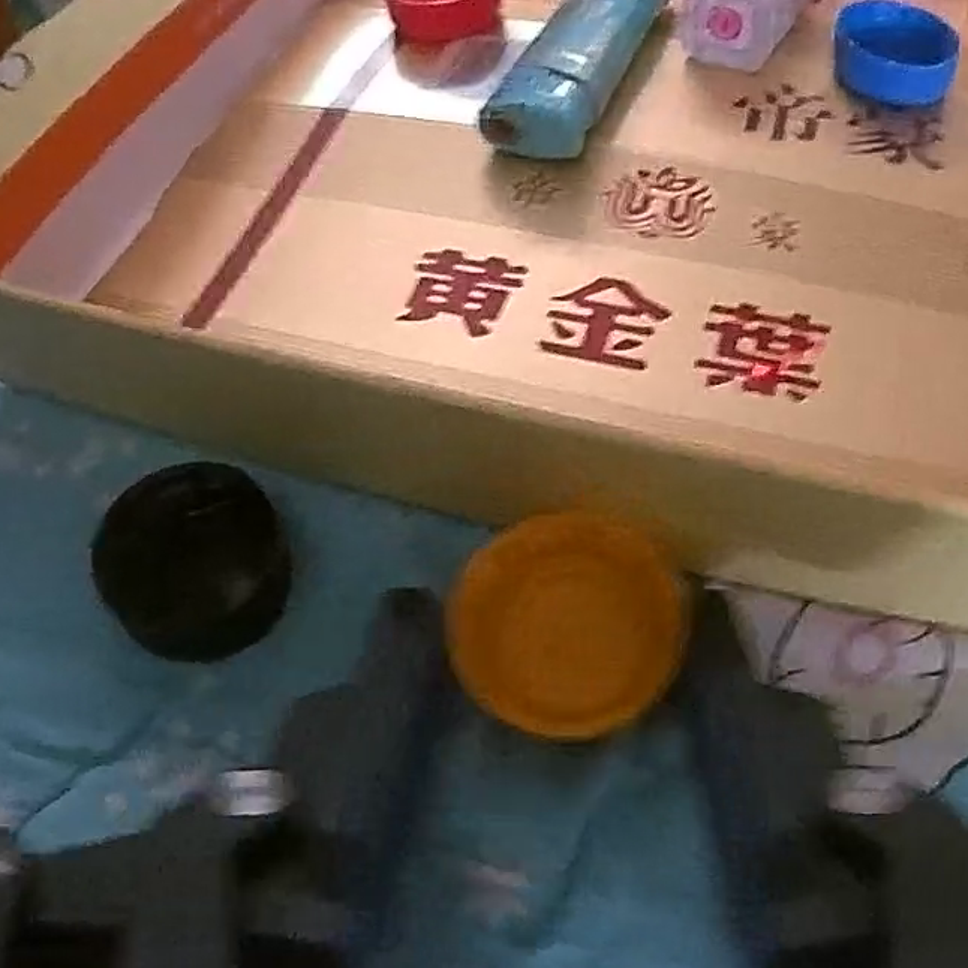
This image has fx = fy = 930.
Please check if the orange cap at x=564, y=610's width goes beyond 2.6 in.
Answer: nope
Find the distance between the orange cap at x=564, y=610 and the camera. [inches]
Answer: 4.7 in
